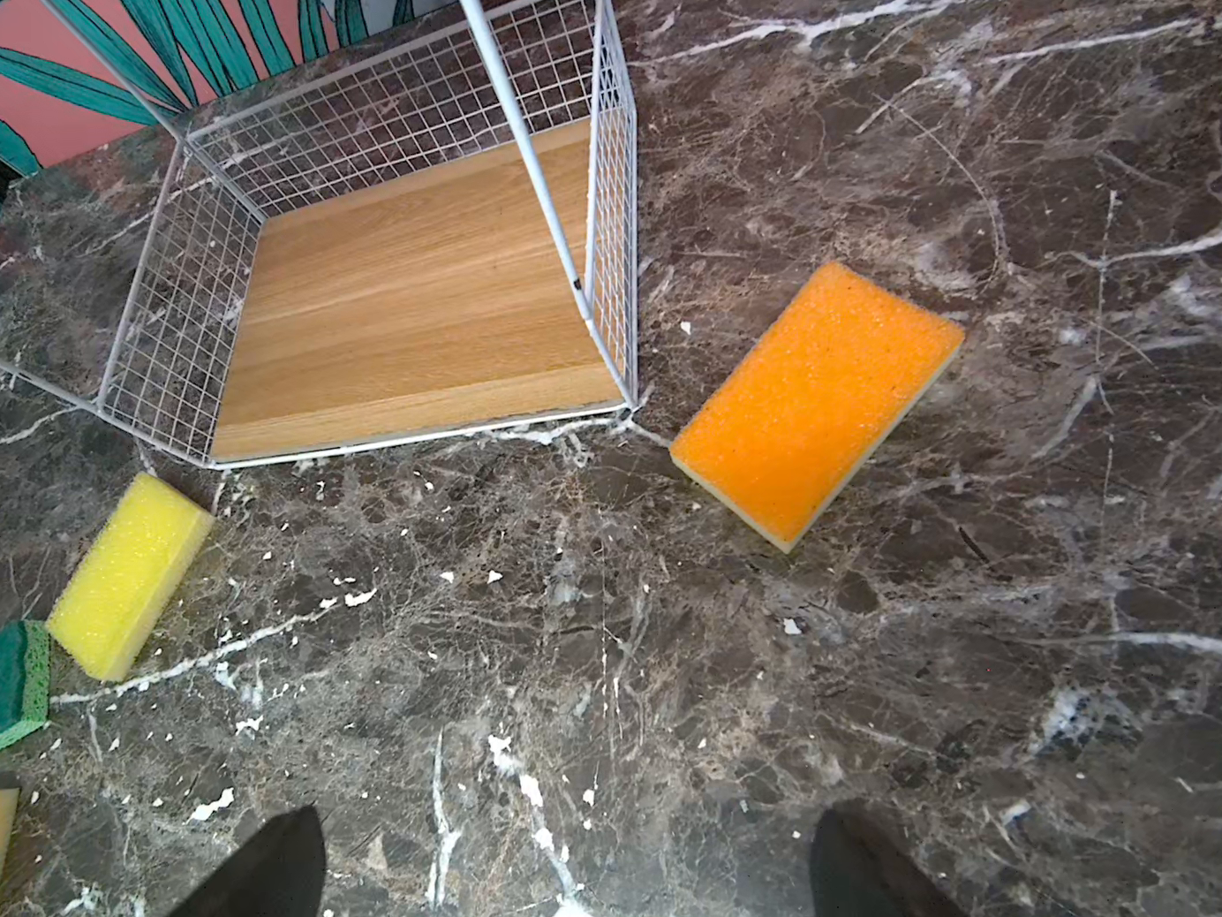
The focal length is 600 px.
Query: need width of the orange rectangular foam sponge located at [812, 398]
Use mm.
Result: My estimate is 70 mm.
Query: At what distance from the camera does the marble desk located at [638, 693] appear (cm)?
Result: The marble desk located at [638, 693] sits about 27.6 cm away.
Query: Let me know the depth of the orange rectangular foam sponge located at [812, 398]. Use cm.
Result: About 27.1 cm.
